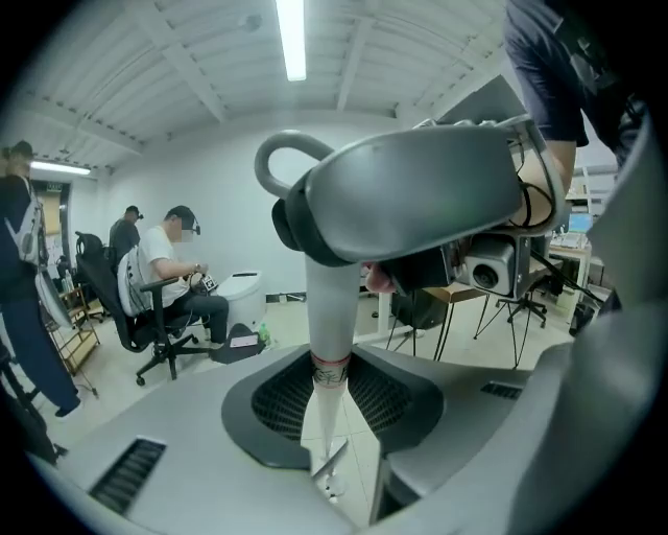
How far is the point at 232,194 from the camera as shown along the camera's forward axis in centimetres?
184.1

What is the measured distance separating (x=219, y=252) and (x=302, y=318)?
1472 millimetres

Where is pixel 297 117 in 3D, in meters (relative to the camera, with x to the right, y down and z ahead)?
(-0.450, -2.075, 1.751)

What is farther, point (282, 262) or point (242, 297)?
point (282, 262)

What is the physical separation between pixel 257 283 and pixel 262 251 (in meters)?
0.64

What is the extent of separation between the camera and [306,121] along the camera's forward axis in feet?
5.83

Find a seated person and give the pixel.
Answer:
(171, 271)

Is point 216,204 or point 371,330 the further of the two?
point 216,204

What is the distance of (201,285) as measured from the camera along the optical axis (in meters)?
0.95

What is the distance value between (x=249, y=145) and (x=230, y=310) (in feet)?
6.97

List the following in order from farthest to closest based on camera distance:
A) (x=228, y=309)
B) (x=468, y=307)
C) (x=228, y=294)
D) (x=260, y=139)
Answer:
(x=260, y=139)
(x=468, y=307)
(x=228, y=294)
(x=228, y=309)

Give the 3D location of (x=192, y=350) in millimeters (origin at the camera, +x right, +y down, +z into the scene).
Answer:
(-1081, 694, 912)

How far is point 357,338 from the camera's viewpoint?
125.0 centimetres

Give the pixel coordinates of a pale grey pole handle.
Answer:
(331, 303)

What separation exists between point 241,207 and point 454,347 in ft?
9.08

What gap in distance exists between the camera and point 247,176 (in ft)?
5.99

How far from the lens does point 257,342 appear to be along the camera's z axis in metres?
0.80

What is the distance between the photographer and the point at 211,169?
172.7cm

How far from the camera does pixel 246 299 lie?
1364 millimetres
